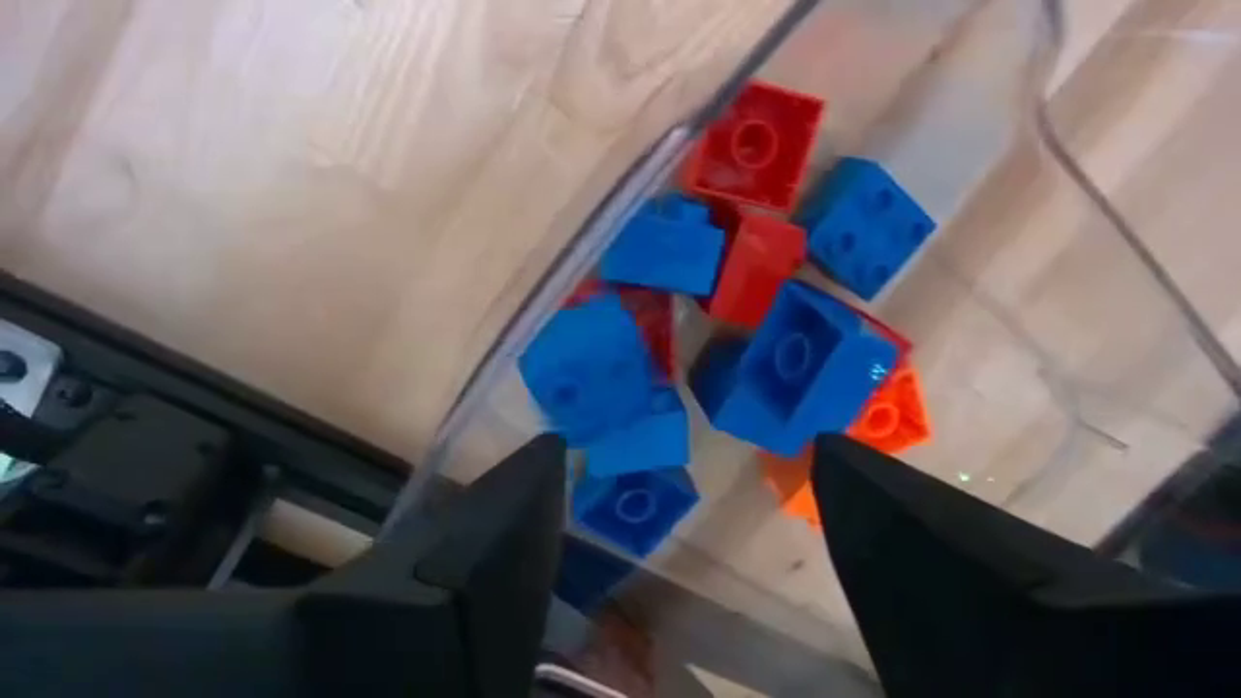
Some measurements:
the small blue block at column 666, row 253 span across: 2.8 cm
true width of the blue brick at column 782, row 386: 4.8 cm
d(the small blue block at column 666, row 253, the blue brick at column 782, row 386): 4.9 cm
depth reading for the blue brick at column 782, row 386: 17.5 cm
